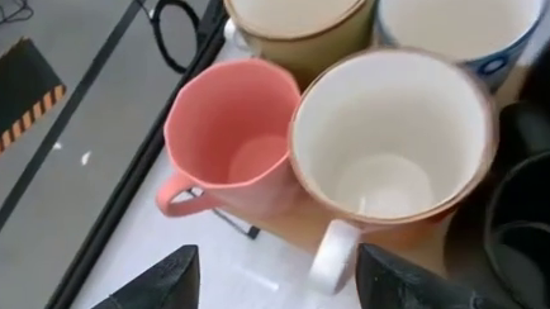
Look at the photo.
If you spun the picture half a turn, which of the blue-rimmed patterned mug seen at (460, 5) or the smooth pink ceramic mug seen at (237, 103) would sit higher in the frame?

the smooth pink ceramic mug

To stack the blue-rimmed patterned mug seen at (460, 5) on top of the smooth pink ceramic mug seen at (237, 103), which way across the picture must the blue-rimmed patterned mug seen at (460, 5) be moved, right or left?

left

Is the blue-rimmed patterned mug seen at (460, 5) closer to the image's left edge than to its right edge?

no

